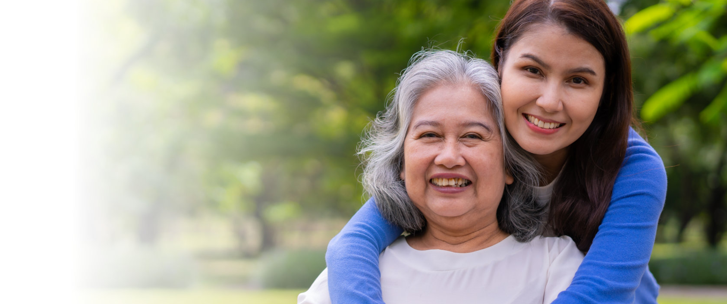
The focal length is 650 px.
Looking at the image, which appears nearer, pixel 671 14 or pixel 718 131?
pixel 671 14

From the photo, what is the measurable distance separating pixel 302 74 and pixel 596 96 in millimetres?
10501

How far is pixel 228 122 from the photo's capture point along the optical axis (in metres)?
14.7

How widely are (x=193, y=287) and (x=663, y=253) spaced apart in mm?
13190

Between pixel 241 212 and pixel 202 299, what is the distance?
20.1 meters

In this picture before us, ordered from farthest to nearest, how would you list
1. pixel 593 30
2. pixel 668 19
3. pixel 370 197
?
pixel 668 19 > pixel 370 197 > pixel 593 30

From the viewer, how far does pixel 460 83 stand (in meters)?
2.05

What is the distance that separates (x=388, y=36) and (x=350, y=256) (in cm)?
929

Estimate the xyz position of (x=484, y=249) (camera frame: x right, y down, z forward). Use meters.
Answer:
(0.39, 0.32, 2.12)

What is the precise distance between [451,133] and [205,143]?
13.6 meters

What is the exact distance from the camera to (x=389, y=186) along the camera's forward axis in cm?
223

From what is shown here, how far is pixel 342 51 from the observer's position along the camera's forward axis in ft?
37.8

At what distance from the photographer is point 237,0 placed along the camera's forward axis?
11889 mm

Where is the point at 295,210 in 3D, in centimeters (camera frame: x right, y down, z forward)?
(-281, 241, 2695)

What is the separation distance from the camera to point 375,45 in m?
11.1

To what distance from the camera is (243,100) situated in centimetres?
1997

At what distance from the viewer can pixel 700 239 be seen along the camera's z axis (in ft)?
101

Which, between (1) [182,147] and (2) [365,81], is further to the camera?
(1) [182,147]

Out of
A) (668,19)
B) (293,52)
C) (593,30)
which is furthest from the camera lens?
(293,52)

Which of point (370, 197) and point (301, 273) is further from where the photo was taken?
point (301, 273)

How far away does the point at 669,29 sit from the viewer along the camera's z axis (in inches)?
140

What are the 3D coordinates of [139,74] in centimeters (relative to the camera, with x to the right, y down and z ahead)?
(-658, -227, 1921)

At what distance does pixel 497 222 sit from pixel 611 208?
400 mm
